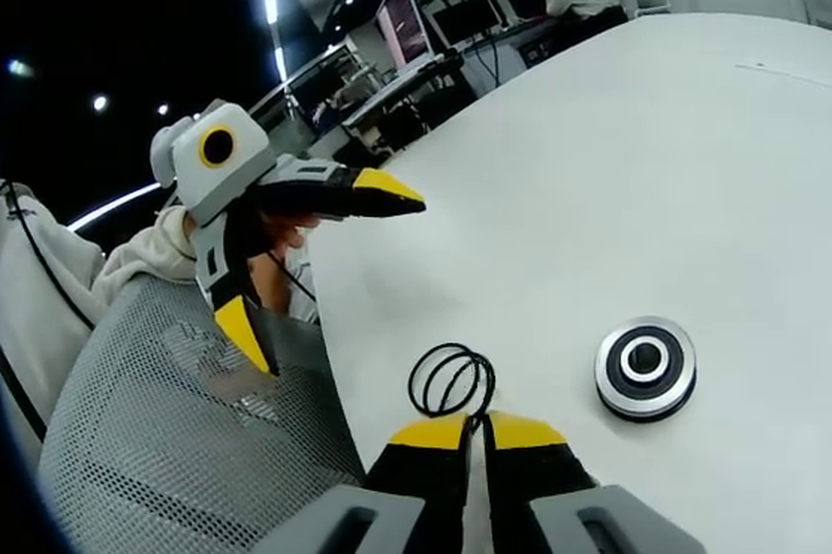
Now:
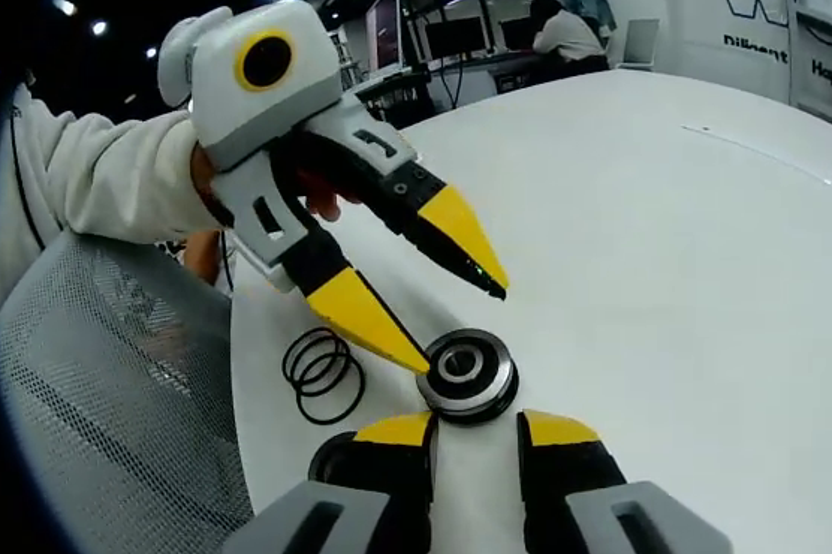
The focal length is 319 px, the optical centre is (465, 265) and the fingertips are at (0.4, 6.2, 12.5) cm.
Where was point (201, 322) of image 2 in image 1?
[289, 355]
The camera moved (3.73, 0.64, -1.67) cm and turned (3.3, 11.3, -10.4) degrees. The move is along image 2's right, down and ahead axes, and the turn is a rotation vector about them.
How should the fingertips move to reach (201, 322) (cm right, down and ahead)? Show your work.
Match in image 1: (289, 355)
Lens distortion: too large to triangulate
Estimated depth ≈ 20.9 cm
Right of the camera ≈ -23.7 cm
Down from the camera ≈ 5.1 cm
From the fingertips = (right, down, depth) - fingertips = (-23.7, 5.1, 20.9) - (0.4, 6.2, 12.5) = (-24.1, -1.1, 8.4) cm
Between the fingers? no
